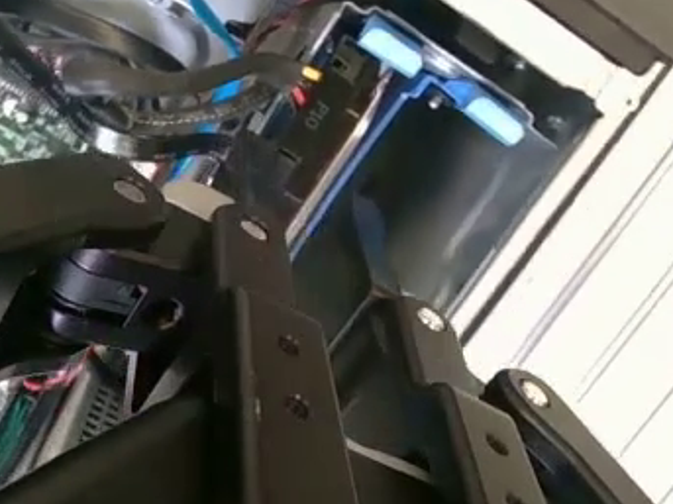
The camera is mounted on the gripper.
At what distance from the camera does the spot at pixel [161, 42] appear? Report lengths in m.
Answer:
The depth is 0.332 metres.
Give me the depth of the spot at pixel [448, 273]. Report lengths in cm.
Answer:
Approximately 23.2 centimetres.
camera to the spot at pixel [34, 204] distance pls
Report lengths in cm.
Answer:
Estimated at 9.9 centimetres.
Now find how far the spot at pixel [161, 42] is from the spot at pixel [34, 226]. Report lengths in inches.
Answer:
They're about 10.0 inches apart.
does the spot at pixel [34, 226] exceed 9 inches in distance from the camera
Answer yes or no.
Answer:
No
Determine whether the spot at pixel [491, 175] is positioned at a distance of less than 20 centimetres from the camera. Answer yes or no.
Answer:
No
